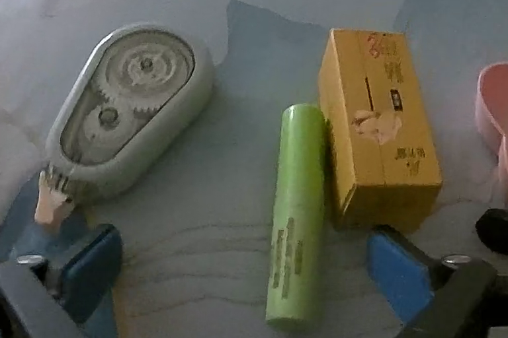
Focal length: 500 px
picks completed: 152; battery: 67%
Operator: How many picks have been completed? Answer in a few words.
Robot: 152 picks
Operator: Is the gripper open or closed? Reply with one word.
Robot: Open
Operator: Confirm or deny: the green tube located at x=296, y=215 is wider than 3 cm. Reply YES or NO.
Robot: NO
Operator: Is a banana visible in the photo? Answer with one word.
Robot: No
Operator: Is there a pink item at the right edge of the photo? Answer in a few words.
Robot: Yes, there is.
